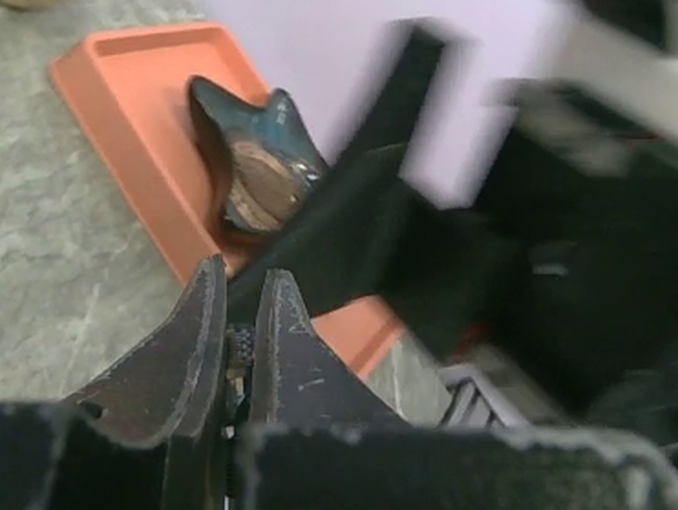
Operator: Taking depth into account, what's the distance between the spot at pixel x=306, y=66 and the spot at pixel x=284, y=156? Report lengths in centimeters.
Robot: 20.0 centimeters
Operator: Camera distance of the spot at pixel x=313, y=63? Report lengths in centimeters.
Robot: 76.7 centimeters
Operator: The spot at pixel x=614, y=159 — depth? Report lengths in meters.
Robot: 0.190 meters
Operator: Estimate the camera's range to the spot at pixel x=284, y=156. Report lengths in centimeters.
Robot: 61.1 centimeters
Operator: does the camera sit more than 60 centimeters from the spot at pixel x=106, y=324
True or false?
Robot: false
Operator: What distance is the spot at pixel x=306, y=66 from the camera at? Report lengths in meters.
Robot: 0.770 meters
